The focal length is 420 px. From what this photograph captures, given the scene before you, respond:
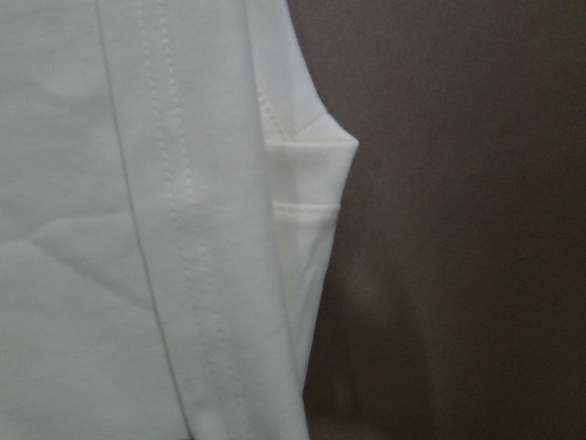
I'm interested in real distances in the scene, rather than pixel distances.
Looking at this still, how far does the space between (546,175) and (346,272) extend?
87 millimetres

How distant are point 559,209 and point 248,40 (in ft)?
0.433

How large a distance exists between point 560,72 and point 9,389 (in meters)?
0.219

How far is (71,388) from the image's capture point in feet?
0.424

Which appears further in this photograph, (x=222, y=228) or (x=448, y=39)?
(x=448, y=39)

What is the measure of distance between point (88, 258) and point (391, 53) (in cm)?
12.2

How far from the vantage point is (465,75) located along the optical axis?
0.508 feet

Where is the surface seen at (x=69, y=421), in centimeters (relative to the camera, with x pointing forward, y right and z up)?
(12.9, -6.9, -6.2)

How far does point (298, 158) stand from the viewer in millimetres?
138

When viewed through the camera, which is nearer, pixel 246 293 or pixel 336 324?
pixel 246 293

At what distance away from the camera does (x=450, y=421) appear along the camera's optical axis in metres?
0.157

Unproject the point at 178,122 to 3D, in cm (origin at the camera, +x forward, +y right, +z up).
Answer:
(12.4, -3.4, 2.8)

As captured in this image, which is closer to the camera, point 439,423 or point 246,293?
point 246,293

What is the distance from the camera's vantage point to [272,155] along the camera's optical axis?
136mm

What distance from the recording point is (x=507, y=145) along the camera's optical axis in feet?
0.521

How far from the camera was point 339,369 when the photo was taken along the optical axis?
14.8cm

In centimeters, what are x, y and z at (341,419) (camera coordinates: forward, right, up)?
(14.8, 1.6, -7.0)

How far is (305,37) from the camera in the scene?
0.143 m

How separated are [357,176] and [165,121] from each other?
0.066 m

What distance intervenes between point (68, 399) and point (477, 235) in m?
0.148

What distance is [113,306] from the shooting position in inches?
5.17
